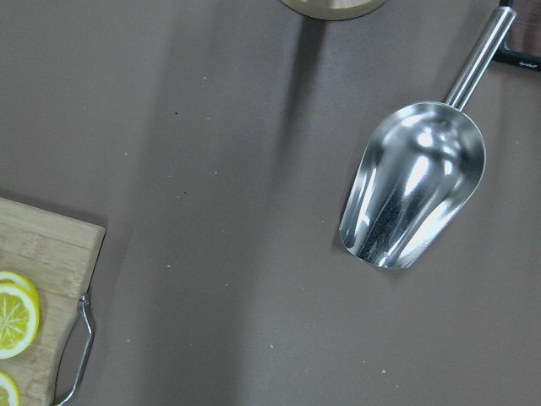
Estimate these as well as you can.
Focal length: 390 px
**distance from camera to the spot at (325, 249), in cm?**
around 36.0 centimeters

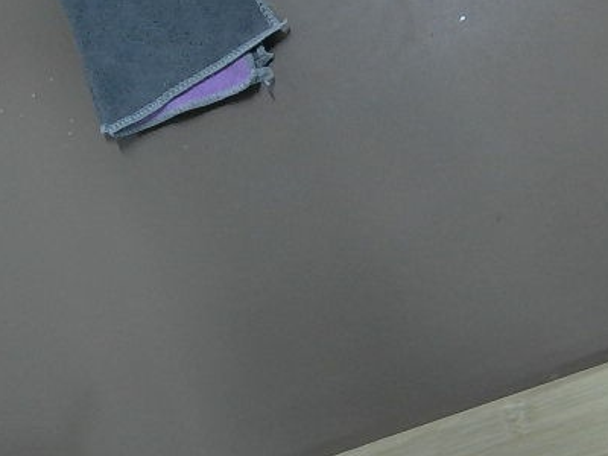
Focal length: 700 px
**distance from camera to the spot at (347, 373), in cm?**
around 42.4 centimeters

